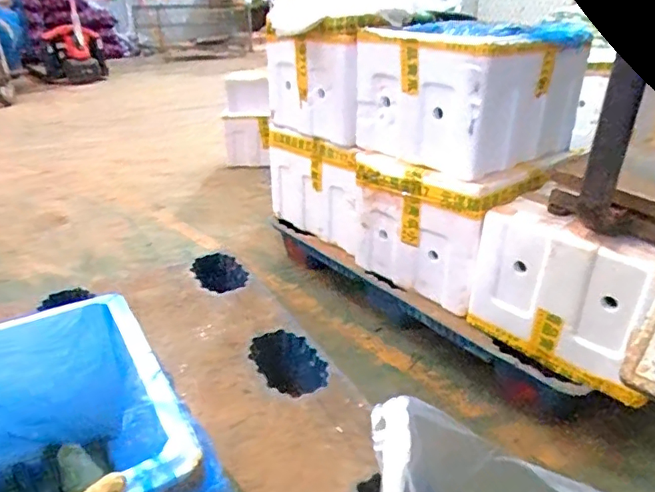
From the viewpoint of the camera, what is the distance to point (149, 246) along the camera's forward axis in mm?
1938

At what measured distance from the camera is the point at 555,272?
1.070 m

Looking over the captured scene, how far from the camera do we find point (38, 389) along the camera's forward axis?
763mm

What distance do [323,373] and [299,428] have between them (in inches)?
6.39

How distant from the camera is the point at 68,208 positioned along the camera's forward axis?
6.698ft

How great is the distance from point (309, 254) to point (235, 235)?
411 mm

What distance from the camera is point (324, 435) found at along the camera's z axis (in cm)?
96.8

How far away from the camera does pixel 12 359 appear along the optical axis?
0.747 metres

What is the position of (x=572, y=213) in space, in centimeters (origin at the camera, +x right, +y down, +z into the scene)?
(51.7, -6.9, 108.1)

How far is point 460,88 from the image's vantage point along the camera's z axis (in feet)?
3.700

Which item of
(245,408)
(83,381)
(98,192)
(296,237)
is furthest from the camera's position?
(98,192)

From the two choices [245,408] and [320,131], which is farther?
[320,131]

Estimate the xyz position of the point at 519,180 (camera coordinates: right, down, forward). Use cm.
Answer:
(47.1, -16.1, 125.9)

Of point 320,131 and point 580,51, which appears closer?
point 580,51

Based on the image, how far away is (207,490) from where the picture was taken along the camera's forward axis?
542 mm

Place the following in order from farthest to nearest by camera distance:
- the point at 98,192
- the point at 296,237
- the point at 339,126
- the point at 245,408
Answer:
the point at 98,192, the point at 296,237, the point at 339,126, the point at 245,408

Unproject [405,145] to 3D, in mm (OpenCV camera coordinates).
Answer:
(200, -256, 1309)

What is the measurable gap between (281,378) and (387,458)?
848mm

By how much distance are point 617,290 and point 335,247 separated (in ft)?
2.750

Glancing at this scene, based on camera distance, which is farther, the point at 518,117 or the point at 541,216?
the point at 518,117

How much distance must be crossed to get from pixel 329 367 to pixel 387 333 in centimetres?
35.2

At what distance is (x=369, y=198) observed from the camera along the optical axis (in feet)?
4.622

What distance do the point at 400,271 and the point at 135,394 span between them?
2.992 feet
